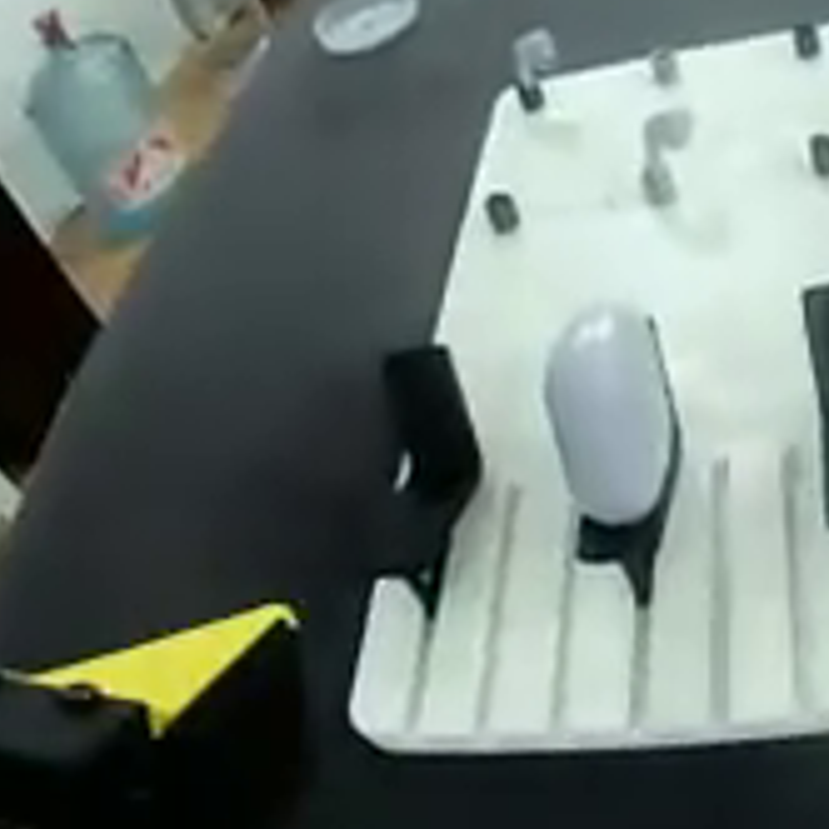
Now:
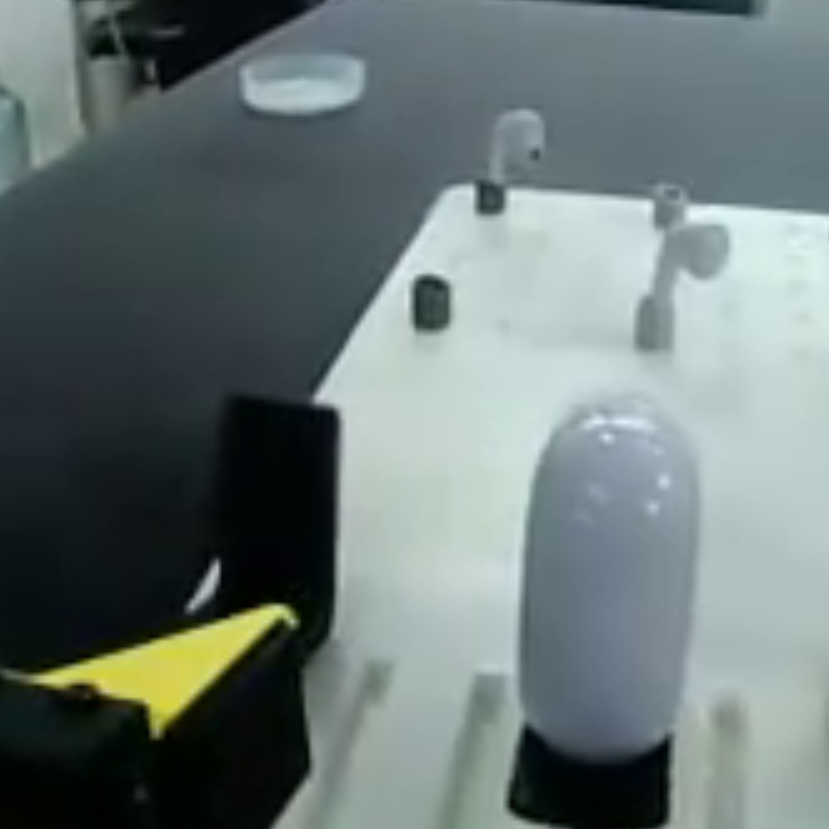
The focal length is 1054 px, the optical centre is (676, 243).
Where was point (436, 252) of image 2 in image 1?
[499, 164]
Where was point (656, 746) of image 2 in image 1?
[652, 510]
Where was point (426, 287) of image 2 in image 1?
[496, 202]
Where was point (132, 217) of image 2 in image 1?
[274, 194]
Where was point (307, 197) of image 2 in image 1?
[393, 128]
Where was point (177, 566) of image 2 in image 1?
[385, 458]
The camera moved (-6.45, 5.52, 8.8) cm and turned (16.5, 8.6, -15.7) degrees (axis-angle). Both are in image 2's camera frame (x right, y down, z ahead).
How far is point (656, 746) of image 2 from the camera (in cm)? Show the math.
In image 1: (652, 510)
Lens distortion: too large to triangulate
Depth by eye ≈ 12.9 cm
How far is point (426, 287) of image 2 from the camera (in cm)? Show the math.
In image 1: (496, 202)
Lens distortion: small
Without the rotation = (496, 202) rotated by (-16.5, -8.6, 15.7) degrees = (298, 438)
Disparity in y = 438 − 287 = 151 px
Pixels from centre = 438 − 243 = 195 px
Depth = (focal length × move down − pixels from centre × move ahead) ÷ disparity = (1054 × 5.52 − 195 × 8.8) ÷ 151 = (5818.08 − 1716) ÷ 151 = 4102.08 ÷ 151 = 27.2 cm
